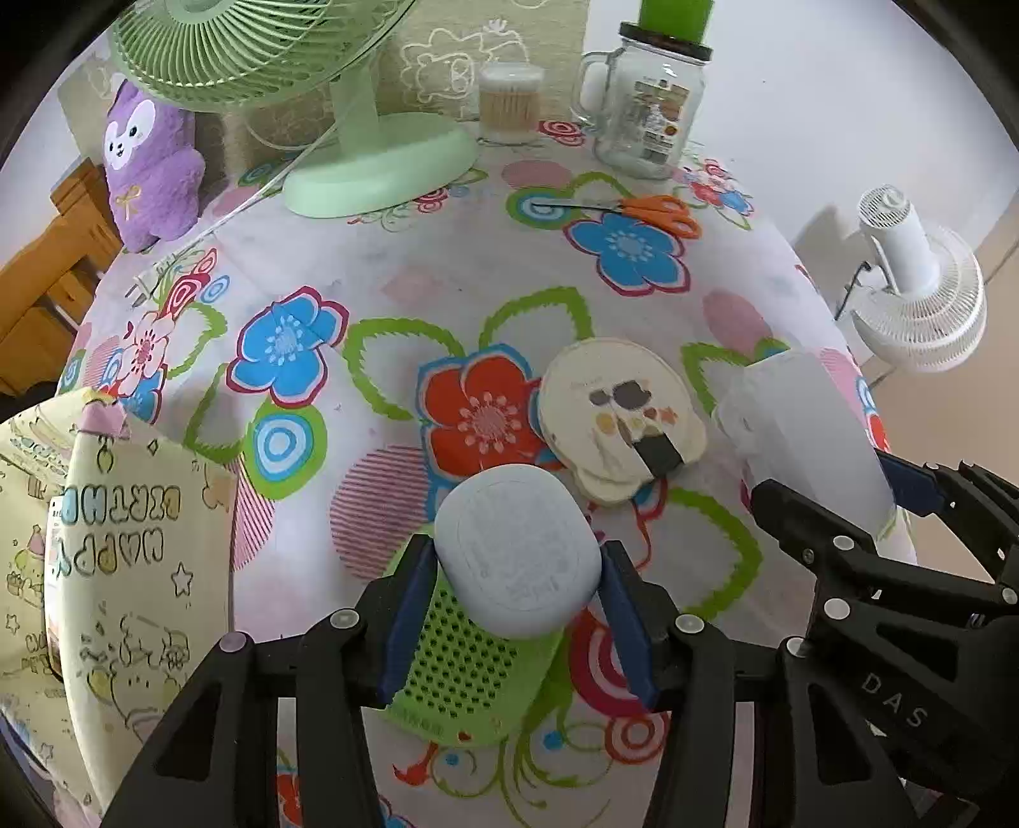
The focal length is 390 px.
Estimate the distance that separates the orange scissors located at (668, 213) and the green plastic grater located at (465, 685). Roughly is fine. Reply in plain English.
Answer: The distance separating the orange scissors located at (668, 213) and the green plastic grater located at (465, 685) is roughly 13 in.
